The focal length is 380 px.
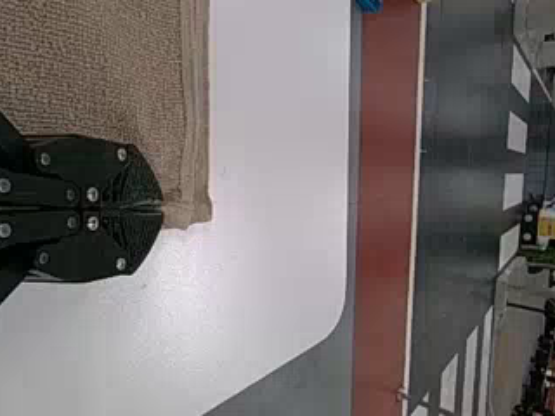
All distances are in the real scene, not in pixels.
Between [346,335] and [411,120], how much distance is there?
5.028 ft

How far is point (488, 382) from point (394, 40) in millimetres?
5582

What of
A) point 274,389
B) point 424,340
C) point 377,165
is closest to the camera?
point 274,389

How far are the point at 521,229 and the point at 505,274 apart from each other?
2032mm

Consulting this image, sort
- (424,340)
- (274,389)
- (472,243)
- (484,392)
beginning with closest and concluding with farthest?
(274,389)
(424,340)
(472,243)
(484,392)

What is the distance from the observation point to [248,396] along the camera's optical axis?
1.486 metres

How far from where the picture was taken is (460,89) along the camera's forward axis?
3.460 metres

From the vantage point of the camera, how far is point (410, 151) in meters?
2.620

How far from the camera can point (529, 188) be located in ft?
26.033

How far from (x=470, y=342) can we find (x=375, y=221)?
132.55 inches

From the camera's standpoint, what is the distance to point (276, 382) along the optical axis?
1.615 meters

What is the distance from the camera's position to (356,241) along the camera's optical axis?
209.6cm

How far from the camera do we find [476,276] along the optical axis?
15.002 ft

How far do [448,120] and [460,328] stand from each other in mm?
2346

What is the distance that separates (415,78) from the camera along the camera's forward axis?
258.7 cm

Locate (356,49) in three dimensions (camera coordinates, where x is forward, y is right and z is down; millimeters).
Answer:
(1924, 407, -819)

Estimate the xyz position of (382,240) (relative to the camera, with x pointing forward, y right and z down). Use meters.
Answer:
(2.365, 0.662, 0.202)

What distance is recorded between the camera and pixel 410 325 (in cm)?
285.7

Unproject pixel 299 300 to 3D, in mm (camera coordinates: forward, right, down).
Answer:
(325, 19, 80)

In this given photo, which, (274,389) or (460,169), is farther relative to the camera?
(460,169)

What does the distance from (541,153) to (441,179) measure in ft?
25.840

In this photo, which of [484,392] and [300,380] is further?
[484,392]

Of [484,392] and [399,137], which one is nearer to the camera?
[399,137]
